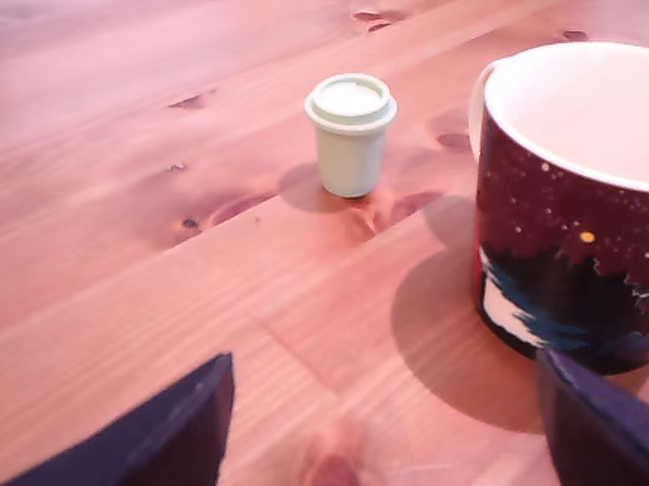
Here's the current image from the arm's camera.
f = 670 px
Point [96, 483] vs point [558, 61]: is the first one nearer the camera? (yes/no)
Yes
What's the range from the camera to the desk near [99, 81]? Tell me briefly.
Roughly 35.8 centimetres from the viewpoint.
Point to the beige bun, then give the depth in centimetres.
I'd need a view that shows the beige bun, and this one doesn't.
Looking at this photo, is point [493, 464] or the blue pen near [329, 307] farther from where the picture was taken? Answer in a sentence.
No blue pen in view, so I can't say.
